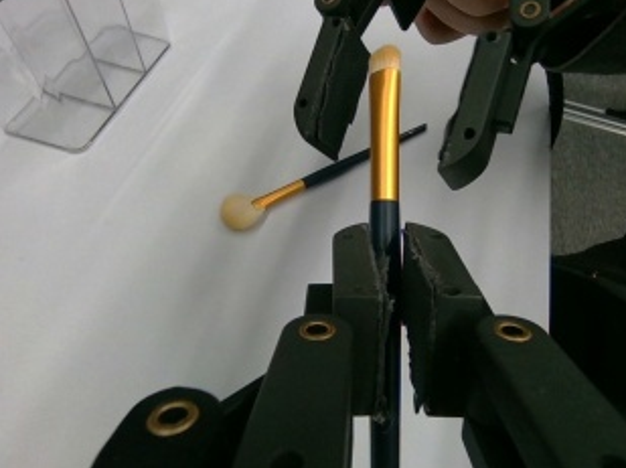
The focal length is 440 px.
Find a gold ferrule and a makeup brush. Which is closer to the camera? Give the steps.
Gold ferrule: at (385, 78), depth ~ 9.4 cm
Makeup brush: at (242, 207), depth ~ 26.4 cm
Depths: 9.4 < 26.4
Closer to the camera: gold ferrule
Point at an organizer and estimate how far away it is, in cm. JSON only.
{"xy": [51, 51], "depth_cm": 24.0}
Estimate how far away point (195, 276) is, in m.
0.246
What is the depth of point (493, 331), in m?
0.069
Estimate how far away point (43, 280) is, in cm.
23.7
